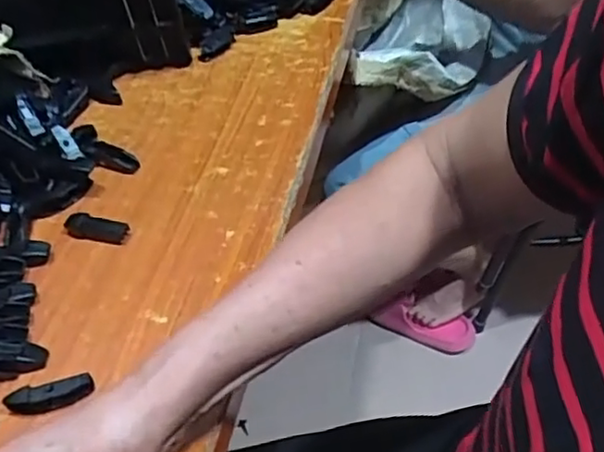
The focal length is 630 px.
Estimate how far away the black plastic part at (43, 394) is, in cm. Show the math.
Edge pixels: (5, 406), (95, 386)
Physical size ≈ 6.1 cm
Apparent size = √((95 − 5)² + (406 − 386)²) = 92 px
Depth = focal length × physical size ÷ apparent size = 630 × 6.1 ÷ 92 = 41.8 cm
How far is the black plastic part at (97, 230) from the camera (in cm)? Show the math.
Edge pixels: (65, 221), (128, 237)
Physical size ≈ 5.3 cm
Apparent size = √((128 − 65)² + (237 − 221)²) = 65 px
Depth = focal length × physical size ÷ apparent size = 630 × 5.3 ÷ 65 = 51.4 cm
